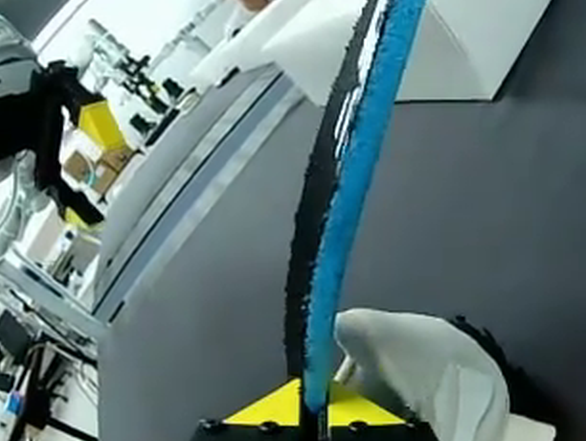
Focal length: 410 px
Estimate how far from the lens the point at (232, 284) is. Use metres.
Estimated at 0.510 metres.
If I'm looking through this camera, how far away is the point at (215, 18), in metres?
That's 3.849 metres.
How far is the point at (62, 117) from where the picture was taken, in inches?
Depth: 12.4 inches.
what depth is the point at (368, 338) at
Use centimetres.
The depth is 12.7 centimetres.
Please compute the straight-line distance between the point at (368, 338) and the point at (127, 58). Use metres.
The distance is about 1.542 metres.
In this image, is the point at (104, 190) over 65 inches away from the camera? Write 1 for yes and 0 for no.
1
